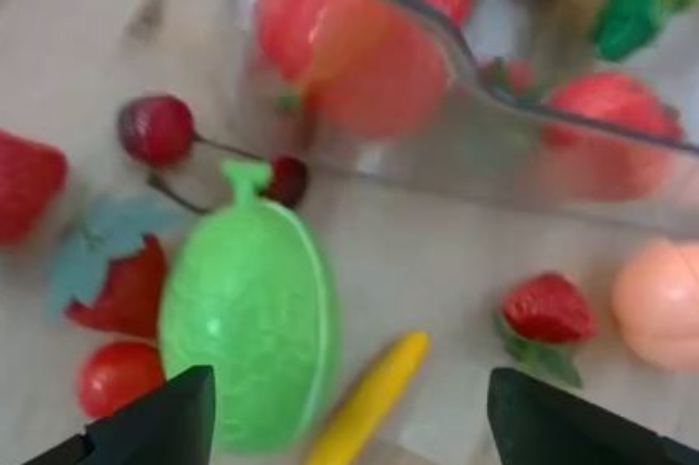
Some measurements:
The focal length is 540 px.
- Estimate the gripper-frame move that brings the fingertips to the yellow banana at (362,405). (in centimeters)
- 0.9 centimetres right, 4.1 centimetres down and 6.0 centimetres forward to reach the yellow banana at (362,405).
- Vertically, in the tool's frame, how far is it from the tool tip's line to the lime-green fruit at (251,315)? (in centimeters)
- Roughly 0.4 centimetres up.
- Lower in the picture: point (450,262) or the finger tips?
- The finger tips are lower in the picture.
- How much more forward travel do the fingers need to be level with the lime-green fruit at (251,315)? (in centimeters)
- Roughly 3.0 centimetres.
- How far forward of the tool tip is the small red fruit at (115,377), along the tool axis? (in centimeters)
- 3.2 centimetres or so.
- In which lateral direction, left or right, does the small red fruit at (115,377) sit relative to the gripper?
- I'd say left.
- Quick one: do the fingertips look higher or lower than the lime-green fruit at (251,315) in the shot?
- In the shot, the fingertips appear lower than the lime-green fruit at (251,315).
